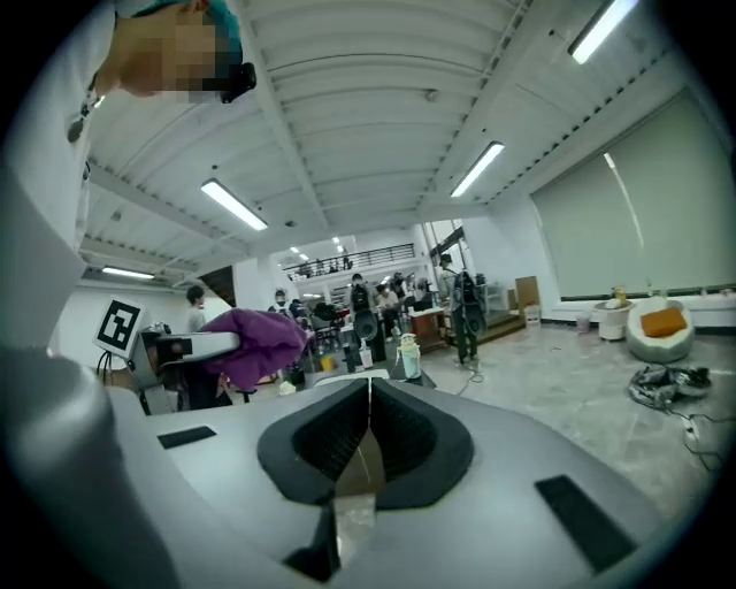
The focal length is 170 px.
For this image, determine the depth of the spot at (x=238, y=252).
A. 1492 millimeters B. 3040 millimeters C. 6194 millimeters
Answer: B
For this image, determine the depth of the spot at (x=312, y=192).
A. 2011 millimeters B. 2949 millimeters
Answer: A
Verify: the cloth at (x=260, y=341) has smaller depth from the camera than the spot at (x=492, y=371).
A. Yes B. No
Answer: A
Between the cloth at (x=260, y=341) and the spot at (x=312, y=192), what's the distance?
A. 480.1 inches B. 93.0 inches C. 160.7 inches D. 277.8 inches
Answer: B
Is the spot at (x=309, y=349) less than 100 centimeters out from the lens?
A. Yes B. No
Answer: B
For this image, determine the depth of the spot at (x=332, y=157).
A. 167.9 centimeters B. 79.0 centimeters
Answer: A
